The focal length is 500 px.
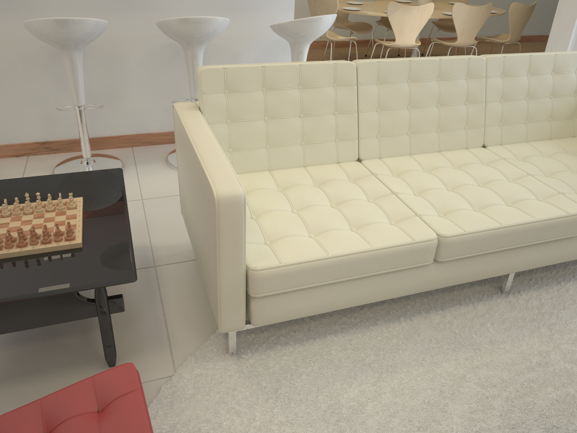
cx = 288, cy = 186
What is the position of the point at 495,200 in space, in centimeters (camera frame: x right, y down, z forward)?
(94, 6, 227)

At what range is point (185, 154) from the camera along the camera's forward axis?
2132mm

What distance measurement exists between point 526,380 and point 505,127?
4.83ft

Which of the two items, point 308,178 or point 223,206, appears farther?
point 308,178

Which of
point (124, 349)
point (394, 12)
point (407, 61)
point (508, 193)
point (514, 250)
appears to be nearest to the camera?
point (124, 349)

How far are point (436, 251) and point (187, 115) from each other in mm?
1199

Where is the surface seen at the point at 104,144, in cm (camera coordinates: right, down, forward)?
(-134, -31, 363)

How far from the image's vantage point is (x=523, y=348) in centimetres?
204

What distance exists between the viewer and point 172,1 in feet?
11.0

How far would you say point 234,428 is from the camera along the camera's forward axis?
1.65 meters

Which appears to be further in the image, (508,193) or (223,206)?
(508,193)

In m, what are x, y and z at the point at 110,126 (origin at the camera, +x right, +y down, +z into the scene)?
(-1.28, -0.44, 3.60)

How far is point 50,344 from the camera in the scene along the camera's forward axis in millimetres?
1959

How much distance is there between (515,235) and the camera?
2.10 m

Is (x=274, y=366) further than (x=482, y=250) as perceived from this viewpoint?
No

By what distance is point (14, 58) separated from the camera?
3.20 meters

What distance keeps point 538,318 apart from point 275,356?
1.19 meters

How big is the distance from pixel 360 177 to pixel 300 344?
0.84m

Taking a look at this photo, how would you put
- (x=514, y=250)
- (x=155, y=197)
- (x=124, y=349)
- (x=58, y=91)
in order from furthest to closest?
(x=58, y=91) > (x=155, y=197) > (x=514, y=250) > (x=124, y=349)

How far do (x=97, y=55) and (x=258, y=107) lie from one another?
5.32 feet

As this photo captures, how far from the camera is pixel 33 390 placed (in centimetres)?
176

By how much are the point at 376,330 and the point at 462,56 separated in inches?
60.2

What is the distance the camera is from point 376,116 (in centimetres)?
255
